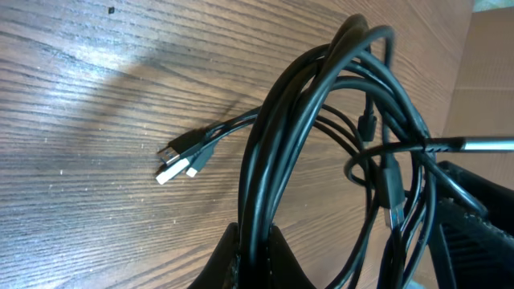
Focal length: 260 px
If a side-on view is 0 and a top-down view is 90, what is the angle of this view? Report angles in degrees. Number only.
47
